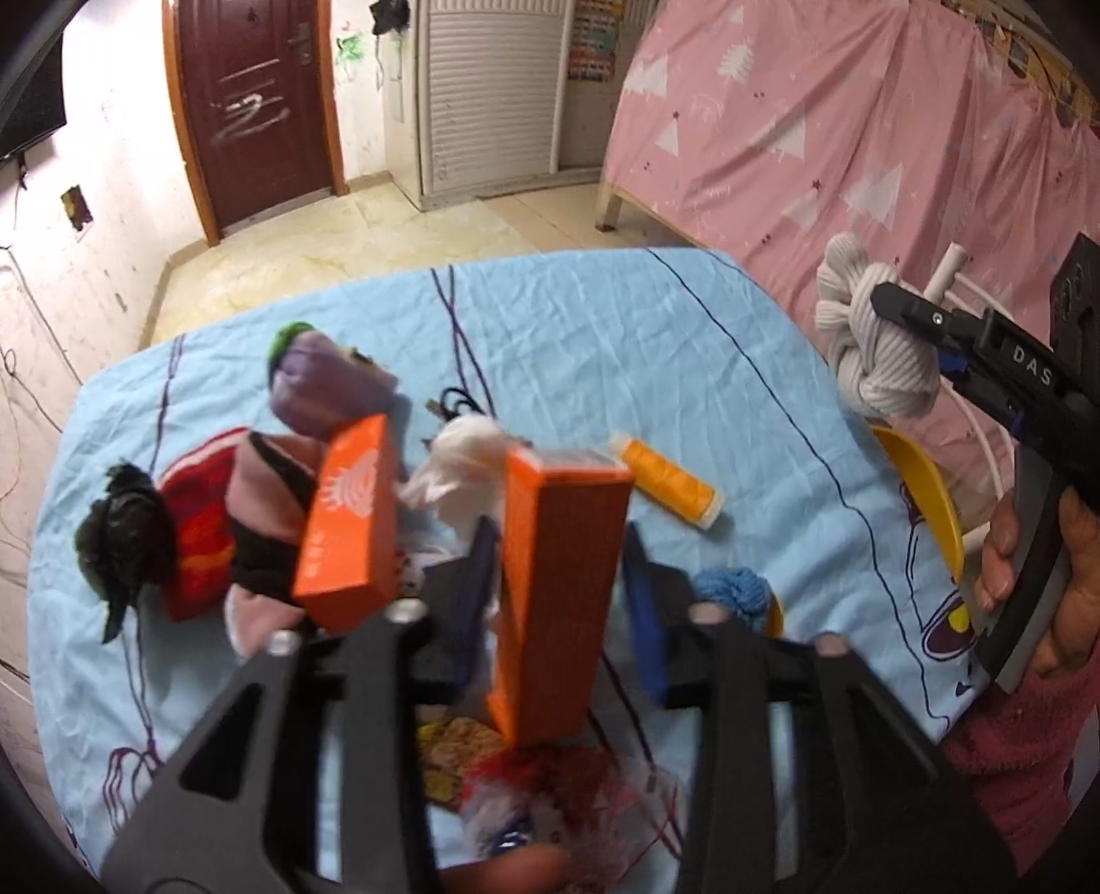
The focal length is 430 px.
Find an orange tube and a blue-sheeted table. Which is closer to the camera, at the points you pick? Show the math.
Orange tube: at (671, 485), depth ≈ 17.5 cm
Blue-sheeted table: at (585, 331), depth ≈ 24.4 cm
Compare the depths: 17.5 < 24.4
Closer: orange tube
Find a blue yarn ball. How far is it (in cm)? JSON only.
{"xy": [733, 595], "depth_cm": 12.8}
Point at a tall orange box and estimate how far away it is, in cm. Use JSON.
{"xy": [561, 585], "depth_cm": 9.5}
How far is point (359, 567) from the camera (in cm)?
10.1
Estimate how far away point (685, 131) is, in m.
1.20
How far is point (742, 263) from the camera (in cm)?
126.7
